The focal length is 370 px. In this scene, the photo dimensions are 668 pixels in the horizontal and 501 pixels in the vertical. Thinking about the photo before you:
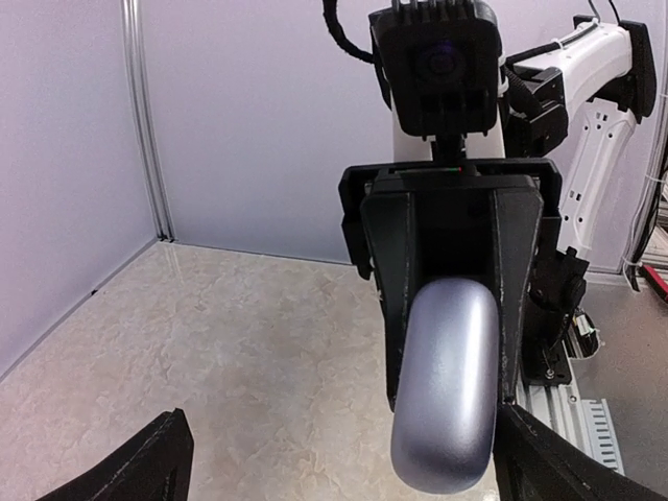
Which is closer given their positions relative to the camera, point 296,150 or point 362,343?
point 362,343

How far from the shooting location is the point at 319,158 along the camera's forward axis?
2.157ft

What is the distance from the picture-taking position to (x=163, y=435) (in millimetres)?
83

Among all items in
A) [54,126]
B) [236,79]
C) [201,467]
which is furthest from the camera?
[236,79]

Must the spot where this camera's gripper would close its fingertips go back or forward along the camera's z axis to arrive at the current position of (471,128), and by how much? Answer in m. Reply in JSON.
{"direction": "forward", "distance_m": 0.022}

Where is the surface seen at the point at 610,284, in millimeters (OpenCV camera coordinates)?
(520, 63, 562)

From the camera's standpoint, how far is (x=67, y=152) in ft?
1.725

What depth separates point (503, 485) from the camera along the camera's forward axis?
85mm

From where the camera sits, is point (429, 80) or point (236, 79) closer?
point (429, 80)

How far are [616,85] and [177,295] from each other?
2.313ft

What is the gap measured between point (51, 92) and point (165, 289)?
0.414 meters

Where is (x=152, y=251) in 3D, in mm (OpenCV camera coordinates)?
(-388, 0, 722)

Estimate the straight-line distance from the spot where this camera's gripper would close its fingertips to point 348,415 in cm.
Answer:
32.0

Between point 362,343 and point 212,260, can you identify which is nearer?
point 362,343

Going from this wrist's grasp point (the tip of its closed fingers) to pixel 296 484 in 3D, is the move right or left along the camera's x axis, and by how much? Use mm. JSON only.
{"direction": "left", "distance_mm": 39}

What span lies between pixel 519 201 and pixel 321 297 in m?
0.470

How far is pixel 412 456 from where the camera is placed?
0.253ft

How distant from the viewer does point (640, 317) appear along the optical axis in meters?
0.474

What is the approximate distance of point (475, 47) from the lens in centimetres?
8.8

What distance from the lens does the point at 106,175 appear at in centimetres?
63.5

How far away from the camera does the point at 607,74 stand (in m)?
0.262

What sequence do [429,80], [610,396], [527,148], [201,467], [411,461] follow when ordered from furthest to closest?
[610,396]
[201,467]
[527,148]
[429,80]
[411,461]

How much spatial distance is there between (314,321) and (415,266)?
42.0 cm

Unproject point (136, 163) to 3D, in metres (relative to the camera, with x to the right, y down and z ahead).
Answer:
(-0.435, -0.192, 0.713)

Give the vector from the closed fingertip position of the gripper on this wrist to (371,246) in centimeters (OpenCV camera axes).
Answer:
(1.2, -5.2, 4.1)

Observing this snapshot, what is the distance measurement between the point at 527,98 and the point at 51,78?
2.265 feet

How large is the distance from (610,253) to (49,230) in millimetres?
1044
